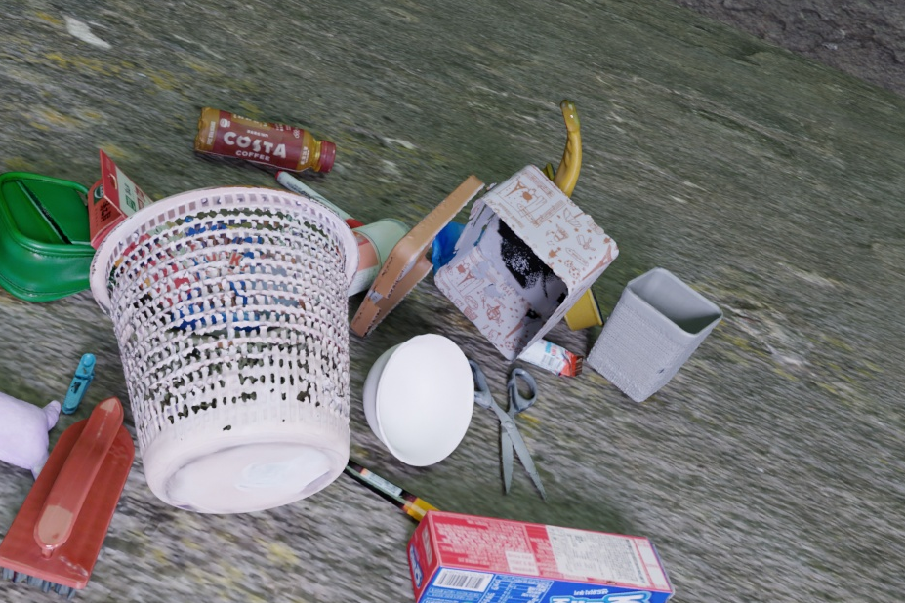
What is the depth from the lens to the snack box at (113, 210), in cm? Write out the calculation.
Edge pixels: (100, 149), (104, 309)
Physical span across the view ≈ 15.3 cm
Apparent span = √((104 − 100)² + (309 − 149)²) = 160 px
Focal length ≈ 900 px
Distance = focal length × physical span ÷ apparent span = 900 × 15.3 ÷ 160 = 86.1 cm
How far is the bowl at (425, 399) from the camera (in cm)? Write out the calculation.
Edge pixels: (418, 335), (418, 466)
Physical span across the view ≈ 12.1 cm
Apparent span = 466 − 335 = 131 px
Distance = focal length × physical span ÷ apparent span = 900 × 12.1 ÷ 131 = 83.1 cm
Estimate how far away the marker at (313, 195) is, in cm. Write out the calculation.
Edge pixels: (276, 173), (358, 227)
Physical span across the view ≈ 12.1 cm
Apparent span = √((358 − 276)² + (227 − 173)²) = 98 px
Distance = focal length × physical span ÷ apparent span = 900 × 12.1 ÷ 98 = 111.1 cm
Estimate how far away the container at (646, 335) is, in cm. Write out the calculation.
Edge pixels: (686, 284), (609, 381)
Physical span across the view ≈ 13.7 cm
Apparent span = √((686 − 609)² + (381 − 284)²) = 124 px
Distance = focal length × physical span ÷ apparent span = 900 × 13.7 ÷ 124 = 99.4 cm
